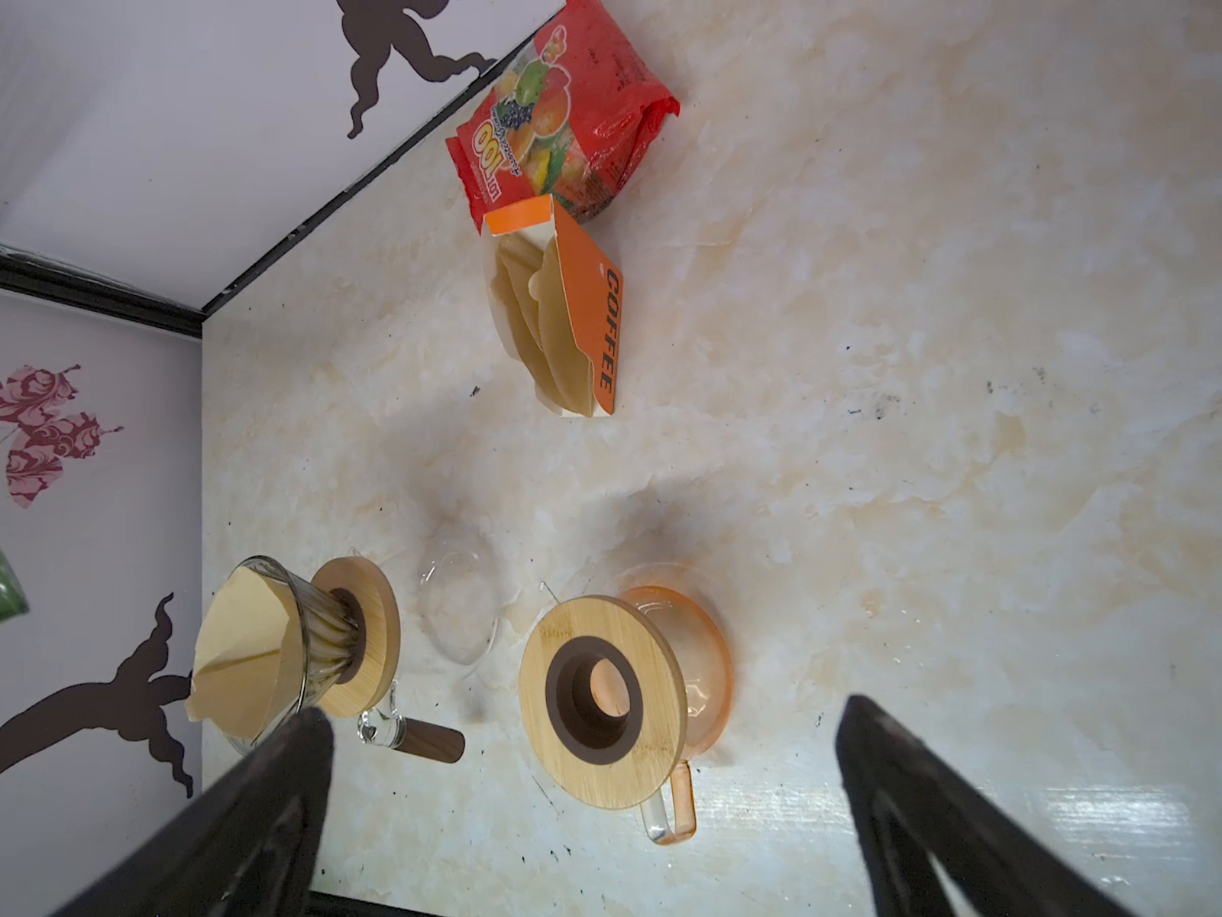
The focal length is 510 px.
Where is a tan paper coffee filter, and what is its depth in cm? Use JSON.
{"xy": [249, 641], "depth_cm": 34.0}
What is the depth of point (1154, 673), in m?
0.239
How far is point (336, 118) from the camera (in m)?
0.588
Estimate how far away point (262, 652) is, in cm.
34.4
